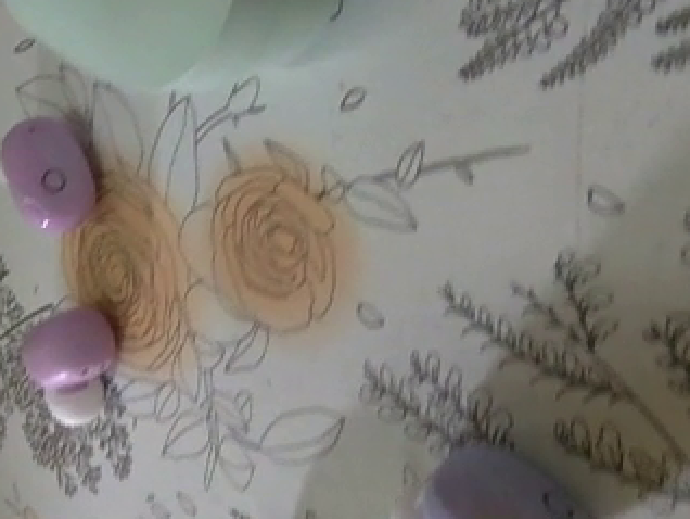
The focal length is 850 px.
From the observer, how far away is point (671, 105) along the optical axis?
9.0 cm

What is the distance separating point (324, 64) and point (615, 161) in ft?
0.137

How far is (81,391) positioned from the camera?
164 millimetres

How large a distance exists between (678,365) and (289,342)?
5.8cm

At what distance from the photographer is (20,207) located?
149 millimetres

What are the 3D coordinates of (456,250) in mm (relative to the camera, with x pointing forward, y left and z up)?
(110, -14, 1)

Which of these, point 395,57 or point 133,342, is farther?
point 133,342

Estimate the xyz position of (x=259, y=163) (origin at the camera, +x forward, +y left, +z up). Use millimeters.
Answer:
(129, 13, 14)

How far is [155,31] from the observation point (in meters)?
0.099

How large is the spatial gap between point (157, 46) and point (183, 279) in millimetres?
55

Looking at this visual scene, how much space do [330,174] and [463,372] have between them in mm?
33

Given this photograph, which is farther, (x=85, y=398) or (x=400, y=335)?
(x=85, y=398)

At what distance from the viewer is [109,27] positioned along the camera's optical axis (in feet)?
0.339

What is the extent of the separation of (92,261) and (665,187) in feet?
0.361

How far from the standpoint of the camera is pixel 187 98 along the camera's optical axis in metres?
0.136

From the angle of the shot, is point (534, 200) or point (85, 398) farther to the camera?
point (85, 398)

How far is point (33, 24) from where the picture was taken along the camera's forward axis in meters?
0.115

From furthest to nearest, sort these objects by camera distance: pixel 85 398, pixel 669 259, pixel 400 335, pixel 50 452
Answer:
pixel 50 452 → pixel 85 398 → pixel 400 335 → pixel 669 259

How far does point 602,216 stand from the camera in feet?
0.319

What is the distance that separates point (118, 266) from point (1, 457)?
0.290 ft

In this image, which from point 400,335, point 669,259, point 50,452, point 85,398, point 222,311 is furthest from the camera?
point 50,452

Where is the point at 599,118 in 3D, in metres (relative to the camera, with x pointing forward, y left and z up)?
(0.095, -0.027, 0.015)

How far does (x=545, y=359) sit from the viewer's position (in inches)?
4.14
